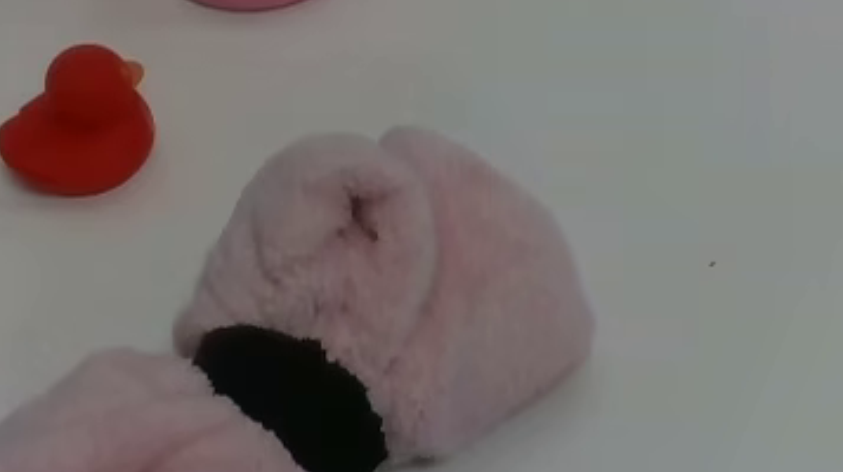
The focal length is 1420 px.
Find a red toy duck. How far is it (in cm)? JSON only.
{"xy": [76, 121], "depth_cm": 46.7}
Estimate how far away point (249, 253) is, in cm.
37.4
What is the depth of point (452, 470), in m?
0.41
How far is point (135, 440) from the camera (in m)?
0.31
